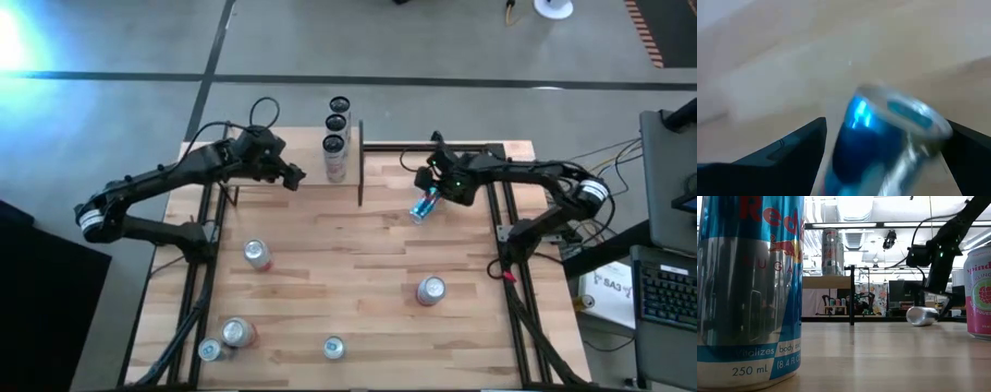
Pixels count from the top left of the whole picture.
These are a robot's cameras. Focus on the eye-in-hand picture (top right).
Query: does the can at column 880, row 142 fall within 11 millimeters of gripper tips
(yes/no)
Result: No
